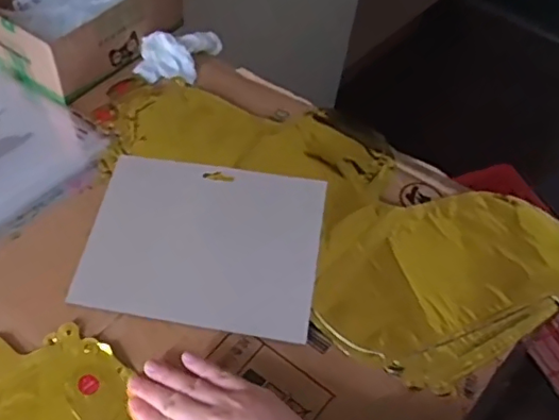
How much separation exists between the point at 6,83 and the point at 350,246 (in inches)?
16.63

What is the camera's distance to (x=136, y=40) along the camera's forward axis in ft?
2.150

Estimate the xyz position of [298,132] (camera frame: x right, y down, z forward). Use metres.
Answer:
(0.015, -0.073, 0.613)

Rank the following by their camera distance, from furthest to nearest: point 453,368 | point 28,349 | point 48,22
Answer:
point 48,22 > point 453,368 > point 28,349

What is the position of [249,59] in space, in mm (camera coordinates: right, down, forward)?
(-90, -393, 1671)

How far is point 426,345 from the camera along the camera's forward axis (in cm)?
48.4

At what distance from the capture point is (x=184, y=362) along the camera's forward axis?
0.422m

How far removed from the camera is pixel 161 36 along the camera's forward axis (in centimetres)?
66.6

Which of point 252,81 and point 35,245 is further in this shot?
point 252,81

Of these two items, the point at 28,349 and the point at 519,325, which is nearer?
the point at 28,349

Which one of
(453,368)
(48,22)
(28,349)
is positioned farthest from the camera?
(48,22)

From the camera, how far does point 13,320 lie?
17.62 inches

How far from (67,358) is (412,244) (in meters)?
0.300

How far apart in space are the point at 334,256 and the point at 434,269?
0.081 metres

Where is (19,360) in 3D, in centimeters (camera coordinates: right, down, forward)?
(-19.7, 11.3, 42.3)

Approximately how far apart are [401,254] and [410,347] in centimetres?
8.3

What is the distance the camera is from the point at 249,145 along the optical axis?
0.622 m

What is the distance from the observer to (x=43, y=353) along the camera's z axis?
1.407 feet

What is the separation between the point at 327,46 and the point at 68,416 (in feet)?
4.252

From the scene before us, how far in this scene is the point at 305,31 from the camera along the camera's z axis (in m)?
1.572

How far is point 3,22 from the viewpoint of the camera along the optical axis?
59.5cm

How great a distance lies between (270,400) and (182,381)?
66mm
